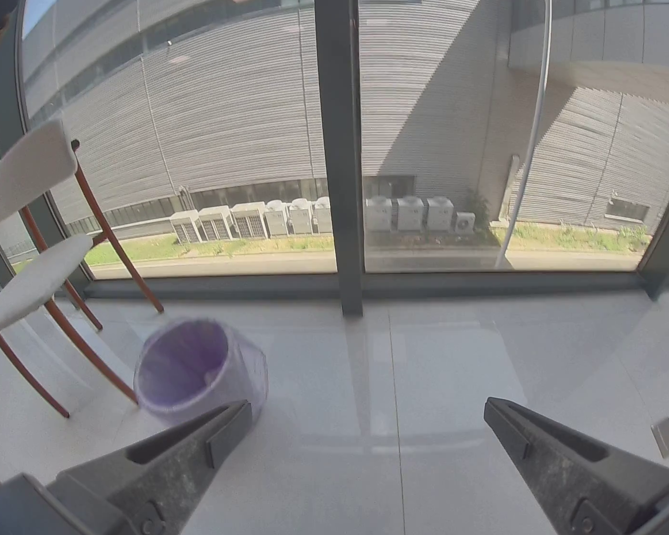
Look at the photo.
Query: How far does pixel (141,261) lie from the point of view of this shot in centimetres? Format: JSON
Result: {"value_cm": 98.8}
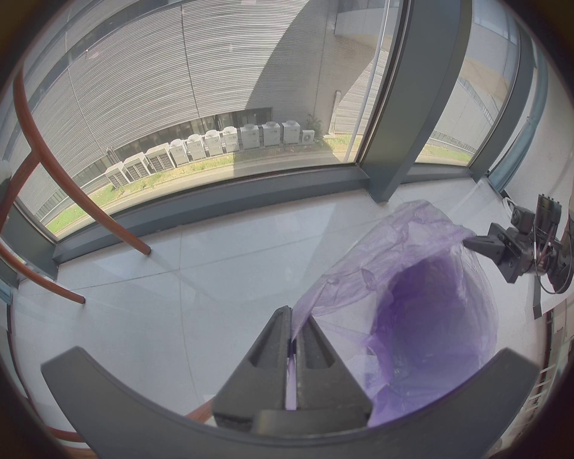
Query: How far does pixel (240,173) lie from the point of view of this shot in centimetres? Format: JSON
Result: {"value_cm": 44.5}
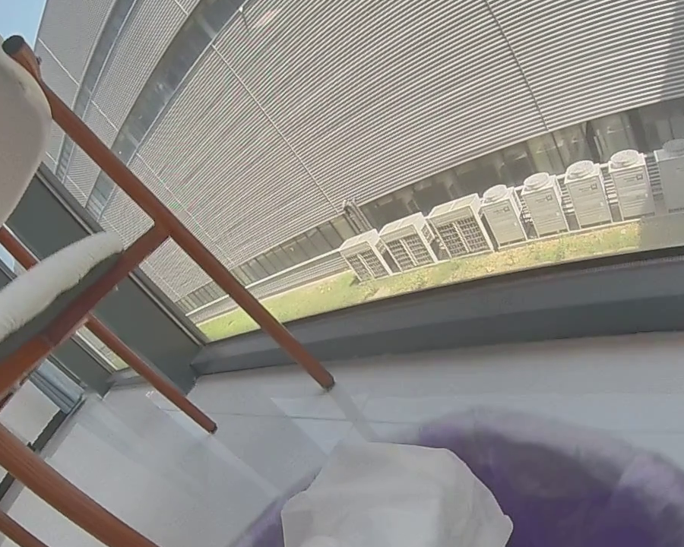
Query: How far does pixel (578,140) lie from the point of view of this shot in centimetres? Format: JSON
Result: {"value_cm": 40.2}
